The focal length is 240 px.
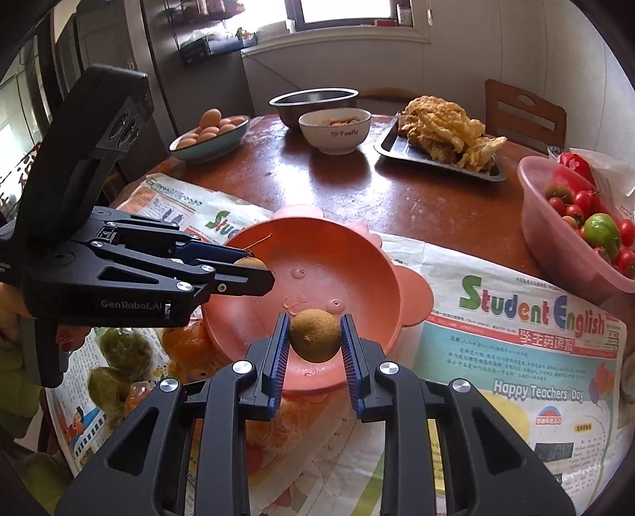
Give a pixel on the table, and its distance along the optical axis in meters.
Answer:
[397, 199], 0.263 meters

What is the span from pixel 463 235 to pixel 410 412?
0.21 metres

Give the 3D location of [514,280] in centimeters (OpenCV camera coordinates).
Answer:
(17.1, 1.5, 15.6)

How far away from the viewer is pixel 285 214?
0.22 m

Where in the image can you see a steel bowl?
(314, 101)

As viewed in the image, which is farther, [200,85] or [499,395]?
[200,85]

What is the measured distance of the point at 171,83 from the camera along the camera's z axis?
1.951 ft

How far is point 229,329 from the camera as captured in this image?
0.538 ft

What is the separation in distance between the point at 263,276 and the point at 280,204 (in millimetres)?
153

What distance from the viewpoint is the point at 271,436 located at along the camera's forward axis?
9.5 cm

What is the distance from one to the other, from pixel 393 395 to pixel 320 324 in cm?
4.9

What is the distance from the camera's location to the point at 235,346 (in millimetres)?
150

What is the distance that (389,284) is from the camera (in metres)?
0.16

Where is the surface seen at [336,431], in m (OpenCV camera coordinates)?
(0.013, 0.102, 0.121)

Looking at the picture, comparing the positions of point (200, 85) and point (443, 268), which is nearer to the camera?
point (443, 268)

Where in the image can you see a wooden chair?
(524, 115)

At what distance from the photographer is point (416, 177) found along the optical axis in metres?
0.29

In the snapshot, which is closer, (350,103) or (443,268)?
(443,268)

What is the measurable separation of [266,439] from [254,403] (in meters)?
0.05

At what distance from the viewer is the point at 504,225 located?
0.706ft

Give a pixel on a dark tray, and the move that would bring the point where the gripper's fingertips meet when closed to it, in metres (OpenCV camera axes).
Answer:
(398, 147), offset (0.140, -0.230, 0.232)
